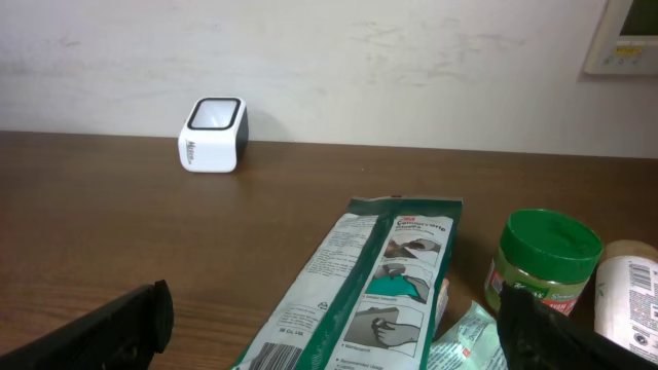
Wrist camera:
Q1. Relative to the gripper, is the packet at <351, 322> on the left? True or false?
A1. False.

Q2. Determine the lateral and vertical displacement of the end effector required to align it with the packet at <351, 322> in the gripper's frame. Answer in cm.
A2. 1.8 centimetres to the right and 13.0 centimetres down.

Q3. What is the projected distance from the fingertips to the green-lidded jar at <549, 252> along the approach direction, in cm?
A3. 12.9 centimetres.

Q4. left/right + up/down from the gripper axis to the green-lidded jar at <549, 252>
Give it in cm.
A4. 16.2 centimetres to the right and 7.5 centimetres down.

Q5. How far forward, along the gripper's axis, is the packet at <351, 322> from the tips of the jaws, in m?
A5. 0.115 metres.

